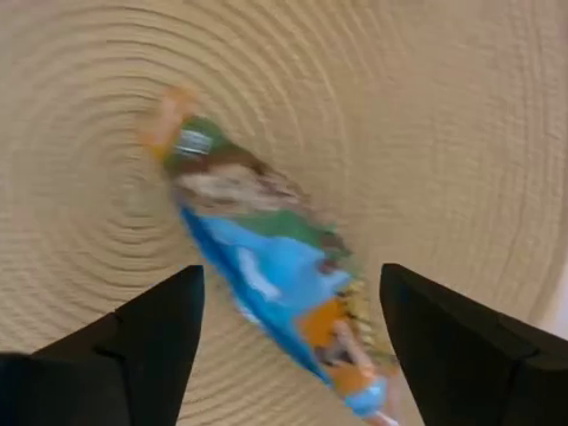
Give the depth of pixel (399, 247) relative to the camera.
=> 15.3 centimetres
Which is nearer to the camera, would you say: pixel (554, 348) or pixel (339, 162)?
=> pixel (554, 348)
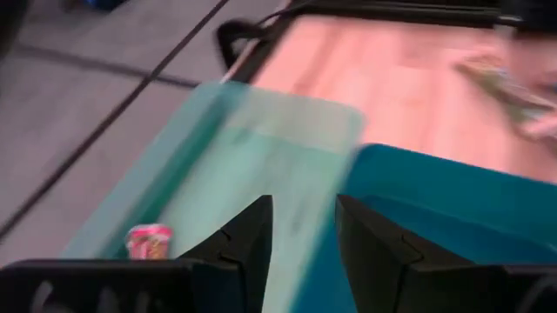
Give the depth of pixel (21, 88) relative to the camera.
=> 212.6 centimetres
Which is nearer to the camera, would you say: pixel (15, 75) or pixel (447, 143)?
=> pixel (447, 143)
